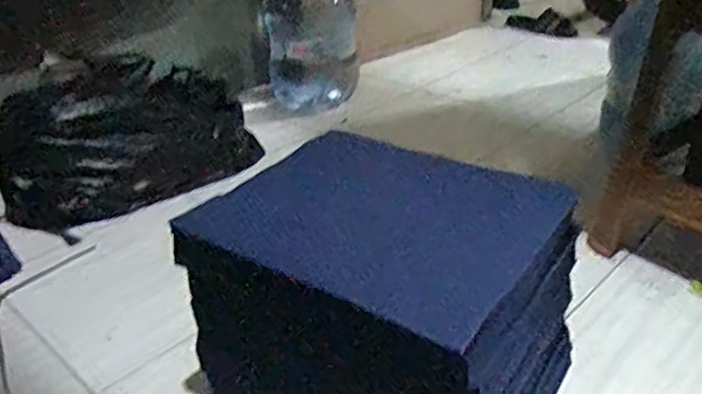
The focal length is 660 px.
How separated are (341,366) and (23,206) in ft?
2.68

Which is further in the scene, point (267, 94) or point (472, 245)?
point (267, 94)

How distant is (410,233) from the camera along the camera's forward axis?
78.6 centimetres

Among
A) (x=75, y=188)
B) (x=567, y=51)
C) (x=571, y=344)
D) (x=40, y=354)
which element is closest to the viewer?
(x=571, y=344)

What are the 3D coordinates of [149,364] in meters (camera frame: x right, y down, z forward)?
(-0.285, 0.236, 0.941)

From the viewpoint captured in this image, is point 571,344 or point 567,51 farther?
point 567,51

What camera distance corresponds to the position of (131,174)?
1.38 meters

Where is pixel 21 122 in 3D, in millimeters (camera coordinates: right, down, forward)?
(-595, -135, 1175)

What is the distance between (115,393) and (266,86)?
0.94 metres

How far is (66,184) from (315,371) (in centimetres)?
74.0

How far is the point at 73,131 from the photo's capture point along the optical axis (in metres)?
1.26

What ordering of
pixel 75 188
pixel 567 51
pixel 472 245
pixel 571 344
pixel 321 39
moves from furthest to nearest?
pixel 567 51, pixel 321 39, pixel 75 188, pixel 571 344, pixel 472 245

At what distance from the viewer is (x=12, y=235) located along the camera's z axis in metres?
1.26

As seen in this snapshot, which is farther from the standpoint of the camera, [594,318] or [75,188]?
[75,188]

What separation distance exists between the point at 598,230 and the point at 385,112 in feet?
2.12

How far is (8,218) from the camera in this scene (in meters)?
1.28

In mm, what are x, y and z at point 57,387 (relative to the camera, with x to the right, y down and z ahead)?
(-397, 257, 901)

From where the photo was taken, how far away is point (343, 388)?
2.666 ft

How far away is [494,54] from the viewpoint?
1.97 metres

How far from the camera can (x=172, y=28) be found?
1.43 m

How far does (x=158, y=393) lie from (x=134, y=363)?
8.6cm

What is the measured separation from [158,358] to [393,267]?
389 mm

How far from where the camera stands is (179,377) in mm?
900
